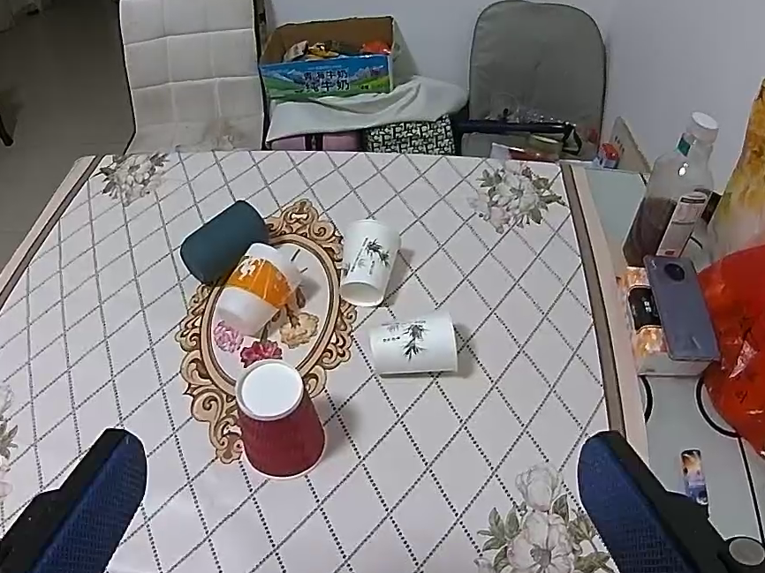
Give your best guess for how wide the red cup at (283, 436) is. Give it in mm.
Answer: 68mm
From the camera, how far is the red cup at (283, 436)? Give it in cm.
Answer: 45.8cm
